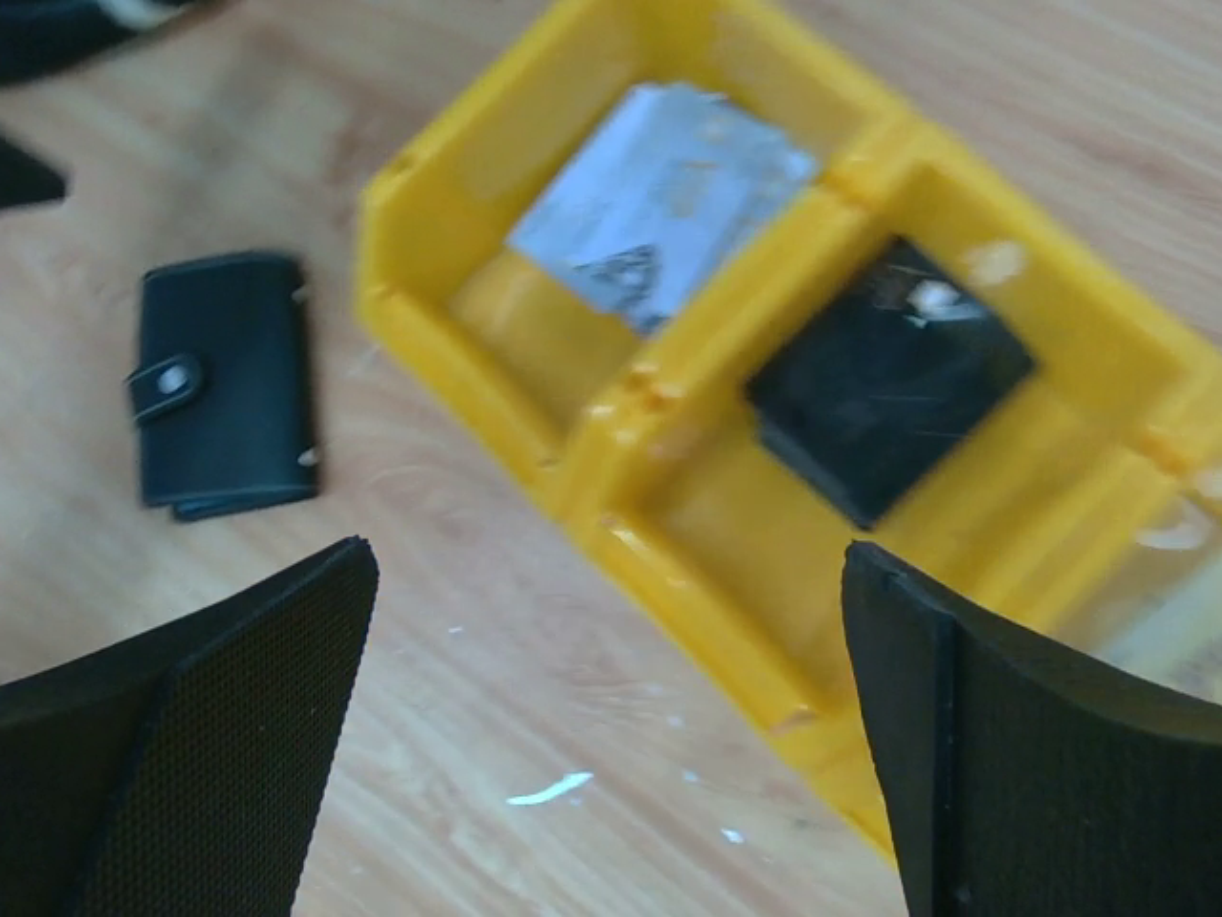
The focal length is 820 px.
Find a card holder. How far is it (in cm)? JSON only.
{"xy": [222, 409], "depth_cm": 34.1}
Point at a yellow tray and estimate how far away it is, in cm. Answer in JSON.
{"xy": [610, 415], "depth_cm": 25.5}
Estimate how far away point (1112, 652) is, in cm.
28.6
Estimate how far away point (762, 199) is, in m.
0.316
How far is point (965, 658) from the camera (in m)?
0.094
